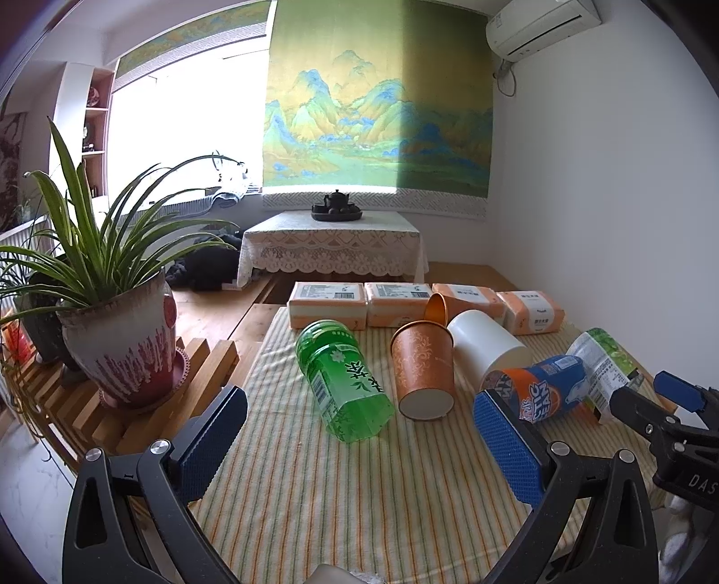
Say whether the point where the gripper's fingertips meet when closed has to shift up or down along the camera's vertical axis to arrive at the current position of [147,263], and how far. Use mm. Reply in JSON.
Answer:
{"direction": "up", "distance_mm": 87}

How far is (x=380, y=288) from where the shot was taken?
43.4cm

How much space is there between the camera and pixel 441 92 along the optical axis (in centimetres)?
130.3

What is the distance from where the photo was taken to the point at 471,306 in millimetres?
365

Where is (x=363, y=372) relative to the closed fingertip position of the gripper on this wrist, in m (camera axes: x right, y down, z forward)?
(0.002, 0.022, 0.103)

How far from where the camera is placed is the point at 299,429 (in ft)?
0.785

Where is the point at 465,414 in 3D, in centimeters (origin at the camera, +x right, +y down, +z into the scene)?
(10.9, 11.4, 26.1)

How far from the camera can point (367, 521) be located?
0.159 meters

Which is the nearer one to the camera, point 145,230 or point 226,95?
point 145,230

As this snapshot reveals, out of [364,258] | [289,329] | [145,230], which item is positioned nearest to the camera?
[145,230]

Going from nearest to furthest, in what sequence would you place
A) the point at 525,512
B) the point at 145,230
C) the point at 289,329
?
the point at 525,512 < the point at 145,230 < the point at 289,329

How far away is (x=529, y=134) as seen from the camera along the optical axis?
1141 mm

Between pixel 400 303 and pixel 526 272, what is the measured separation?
1.321 metres

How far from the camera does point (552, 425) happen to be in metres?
0.232

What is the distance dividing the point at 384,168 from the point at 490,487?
1.699 meters

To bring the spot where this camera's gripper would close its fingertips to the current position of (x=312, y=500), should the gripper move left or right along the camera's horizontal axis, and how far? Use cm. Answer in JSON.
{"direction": "left", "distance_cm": 3.8}

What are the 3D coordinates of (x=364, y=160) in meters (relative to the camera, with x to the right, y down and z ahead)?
(0.020, -0.893, 1.526)

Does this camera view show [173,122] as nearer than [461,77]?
No

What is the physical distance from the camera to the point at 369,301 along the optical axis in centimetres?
40.2

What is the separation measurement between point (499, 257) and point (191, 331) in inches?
71.28

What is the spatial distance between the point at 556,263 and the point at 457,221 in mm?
768

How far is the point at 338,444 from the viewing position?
0.744 feet

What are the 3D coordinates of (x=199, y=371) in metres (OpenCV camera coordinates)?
(-0.225, 0.091, 0.331)

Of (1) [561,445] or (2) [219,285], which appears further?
(2) [219,285]

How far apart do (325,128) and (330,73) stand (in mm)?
396

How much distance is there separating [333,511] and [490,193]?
191.7 centimetres

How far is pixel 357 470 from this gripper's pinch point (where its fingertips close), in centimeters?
12.6
